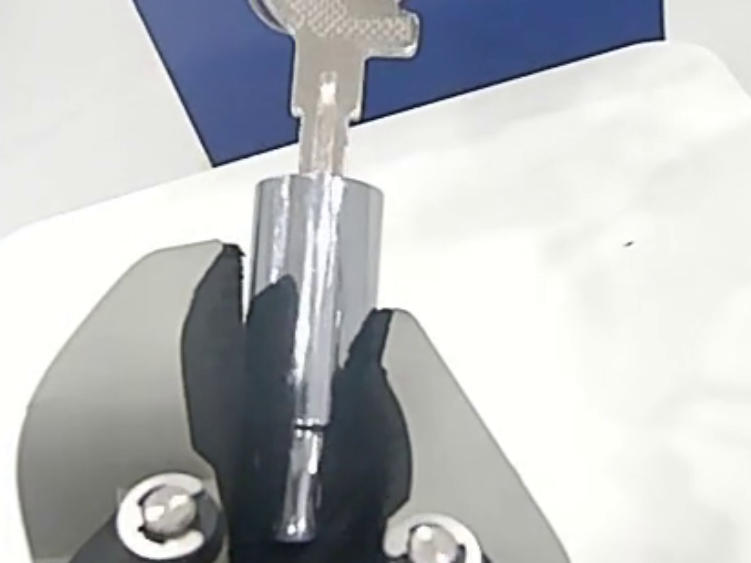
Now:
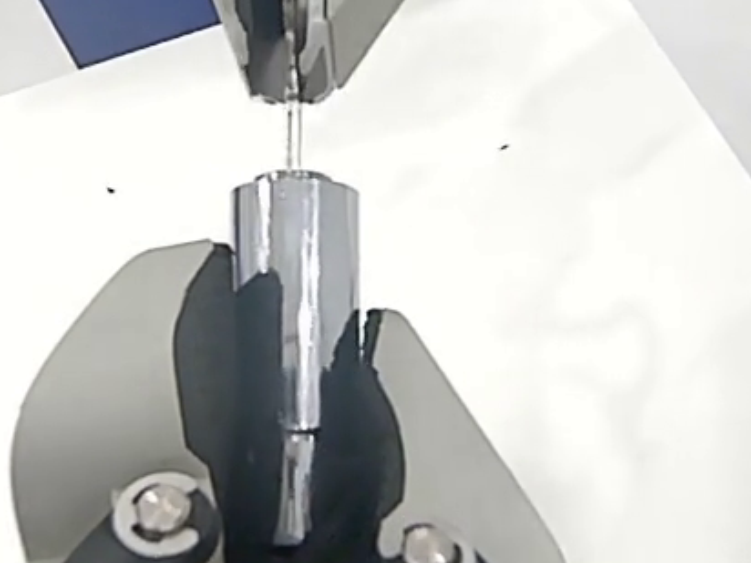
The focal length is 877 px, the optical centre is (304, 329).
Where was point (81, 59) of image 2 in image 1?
[216, 158]
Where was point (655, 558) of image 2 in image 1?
out of view
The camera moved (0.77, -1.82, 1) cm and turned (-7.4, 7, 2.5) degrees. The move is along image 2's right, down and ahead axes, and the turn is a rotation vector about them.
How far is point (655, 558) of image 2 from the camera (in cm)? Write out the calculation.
In image 1: out of view, so can't triangulate
Depth ≈ 36.1 cm
